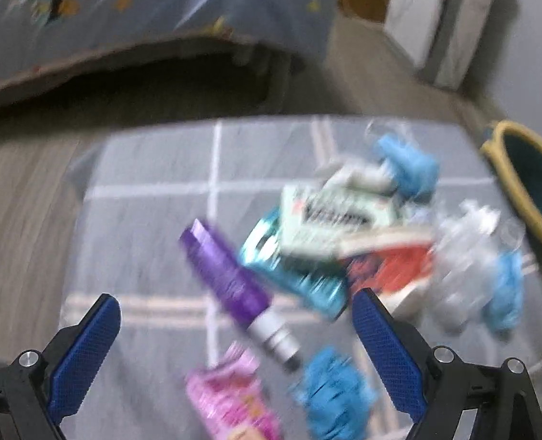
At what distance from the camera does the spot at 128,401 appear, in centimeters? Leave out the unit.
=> 17
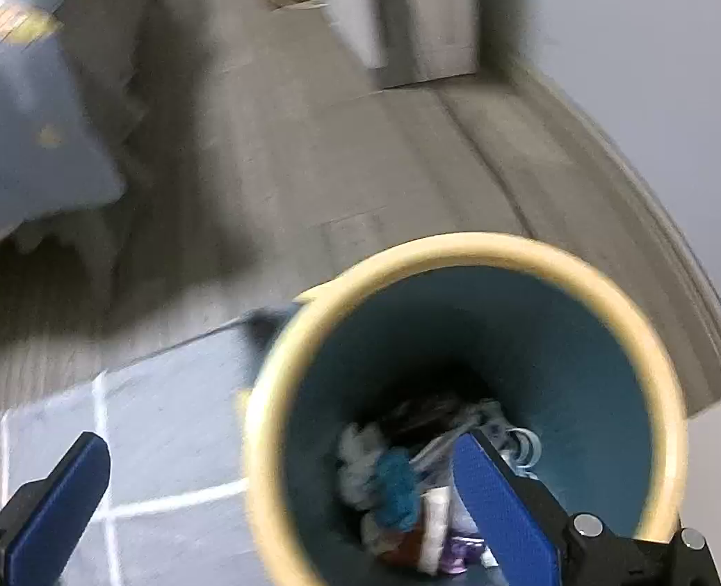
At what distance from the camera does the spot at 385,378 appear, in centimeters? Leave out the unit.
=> 36
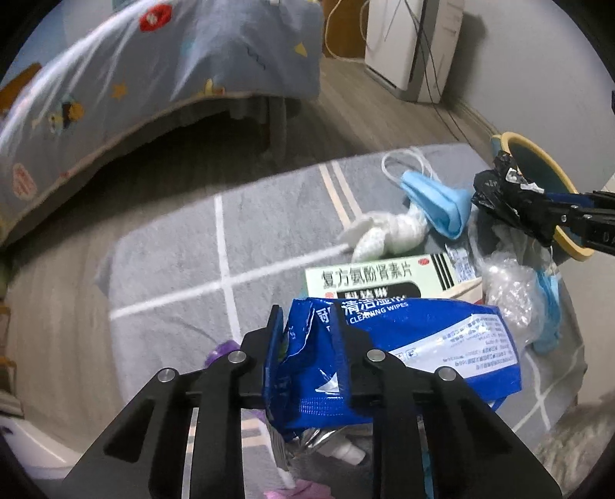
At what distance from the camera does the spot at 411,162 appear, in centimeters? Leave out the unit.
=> 25
